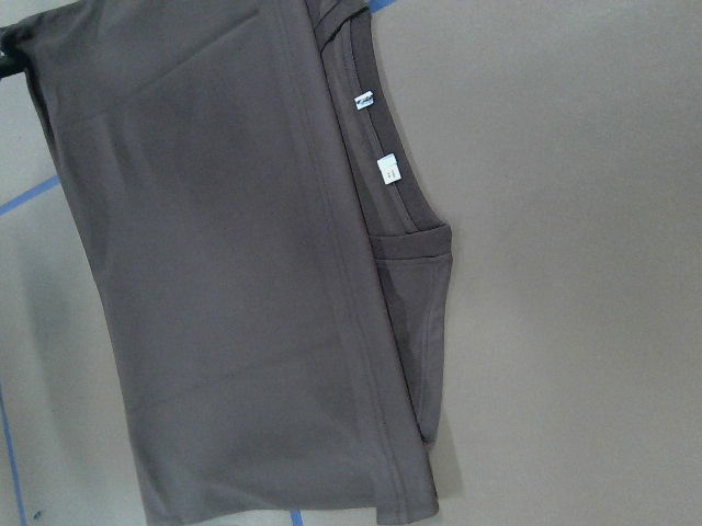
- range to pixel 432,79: 34.4 centimetres
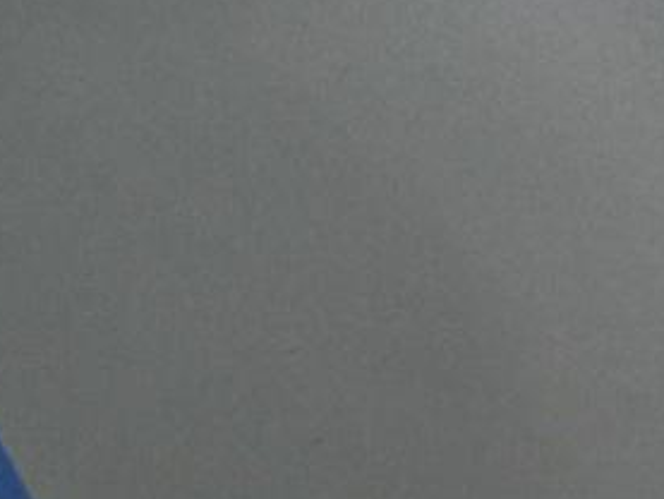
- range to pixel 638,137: 24.5 centimetres
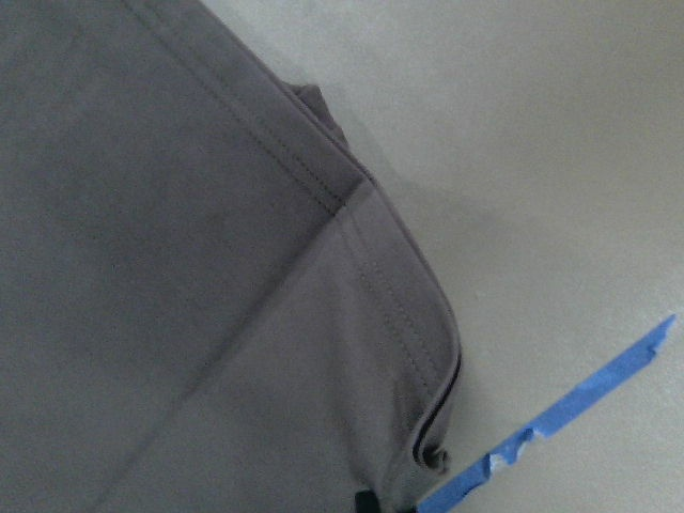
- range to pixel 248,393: 20.3 centimetres
